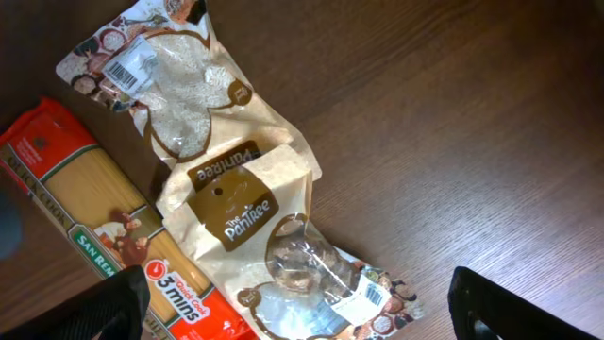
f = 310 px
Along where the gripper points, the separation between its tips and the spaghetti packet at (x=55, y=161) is 18.8 cm.
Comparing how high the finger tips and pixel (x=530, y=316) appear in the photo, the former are higher.
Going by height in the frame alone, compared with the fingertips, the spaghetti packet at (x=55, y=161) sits higher.
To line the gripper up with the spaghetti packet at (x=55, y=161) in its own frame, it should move 23.0 cm to the left and 3.9 cm down.
